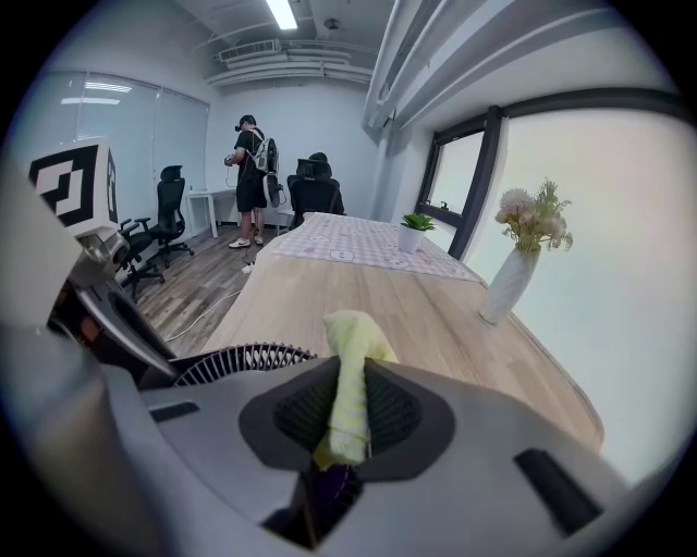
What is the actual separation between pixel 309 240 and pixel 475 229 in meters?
1.167

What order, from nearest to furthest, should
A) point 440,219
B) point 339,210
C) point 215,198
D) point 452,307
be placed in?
point 452,307 < point 440,219 < point 339,210 < point 215,198

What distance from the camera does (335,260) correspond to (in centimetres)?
47.2

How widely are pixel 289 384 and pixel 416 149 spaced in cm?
232.8

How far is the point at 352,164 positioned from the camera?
2.517 m

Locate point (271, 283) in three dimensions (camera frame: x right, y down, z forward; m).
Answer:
(-0.169, 0.009, 0.330)

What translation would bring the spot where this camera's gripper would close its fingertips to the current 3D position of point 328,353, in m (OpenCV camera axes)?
(-0.024, 0.048, 0.107)

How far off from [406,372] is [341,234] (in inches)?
26.81

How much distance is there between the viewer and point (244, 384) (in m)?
0.056

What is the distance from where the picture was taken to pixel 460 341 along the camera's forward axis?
26.4 cm

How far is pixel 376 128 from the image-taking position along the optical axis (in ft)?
7.143

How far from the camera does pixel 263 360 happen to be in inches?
5.19

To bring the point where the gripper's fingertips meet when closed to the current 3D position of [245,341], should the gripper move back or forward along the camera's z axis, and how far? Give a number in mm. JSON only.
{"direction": "forward", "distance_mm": 97}

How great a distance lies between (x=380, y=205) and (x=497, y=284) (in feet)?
8.497

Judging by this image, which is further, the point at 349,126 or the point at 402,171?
the point at 349,126

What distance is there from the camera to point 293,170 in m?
2.542

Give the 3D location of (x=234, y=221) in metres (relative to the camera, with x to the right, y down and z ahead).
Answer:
(-2.402, -1.197, 2.879)

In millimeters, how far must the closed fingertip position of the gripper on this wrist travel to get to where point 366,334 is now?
23

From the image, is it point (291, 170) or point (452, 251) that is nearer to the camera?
point (452, 251)

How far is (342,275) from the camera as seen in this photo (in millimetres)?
403

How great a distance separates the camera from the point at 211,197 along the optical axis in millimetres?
2095

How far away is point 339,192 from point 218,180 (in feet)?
8.927

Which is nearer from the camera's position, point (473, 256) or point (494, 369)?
point (494, 369)

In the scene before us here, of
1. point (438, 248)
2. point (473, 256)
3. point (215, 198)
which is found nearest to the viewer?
point (438, 248)

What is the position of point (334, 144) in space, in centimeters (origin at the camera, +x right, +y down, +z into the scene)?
(-28.1, -231.3, 234.3)

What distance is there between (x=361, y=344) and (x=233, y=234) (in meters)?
3.459

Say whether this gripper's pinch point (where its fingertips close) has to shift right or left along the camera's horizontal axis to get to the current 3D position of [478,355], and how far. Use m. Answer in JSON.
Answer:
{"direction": "right", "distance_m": 0.235}
